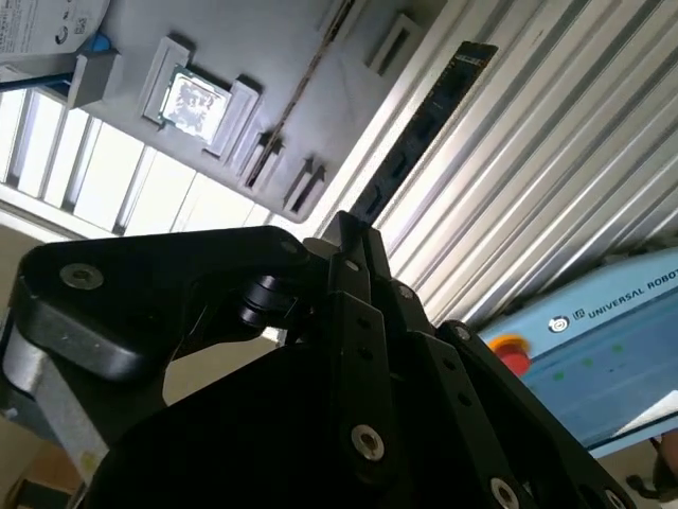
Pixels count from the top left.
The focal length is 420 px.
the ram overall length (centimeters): 7
